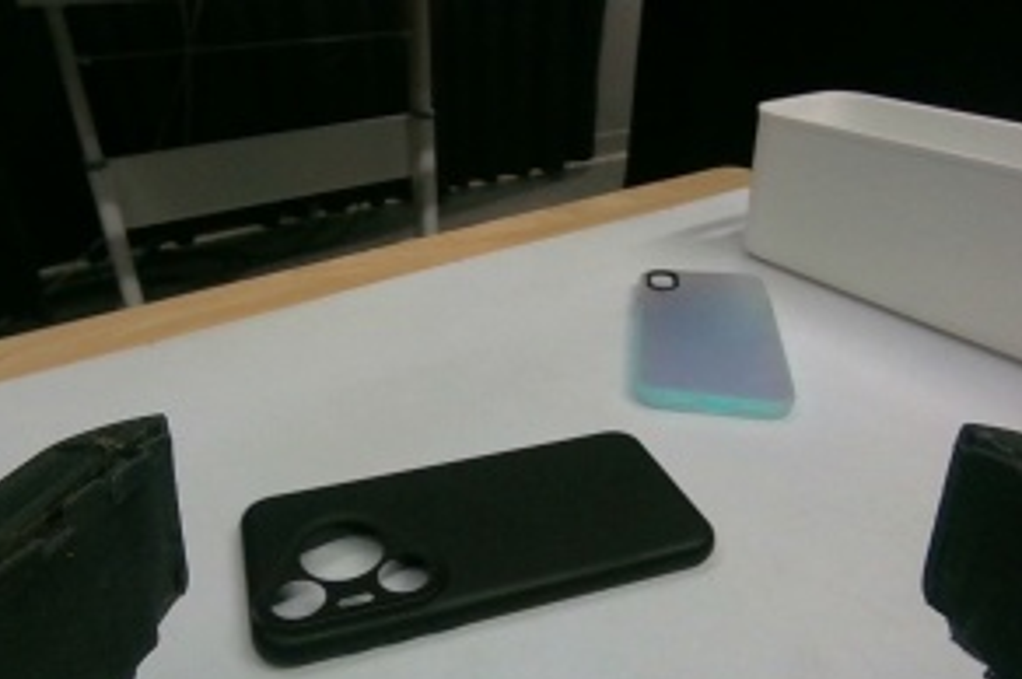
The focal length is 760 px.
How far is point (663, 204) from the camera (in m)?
0.665
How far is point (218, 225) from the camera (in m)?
2.166
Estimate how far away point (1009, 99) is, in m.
1.005
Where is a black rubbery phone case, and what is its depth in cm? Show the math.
Position in the image: (530, 526)
Edges: (249, 588), (680, 493)
Apparent size = sqrt((680 - 249)^2 + (588 - 493)^2) = 441 px
True size: about 16.0 cm
Depth = focal length * true size / apparent size = 760 * 16.0 / 441 = 27.6 cm
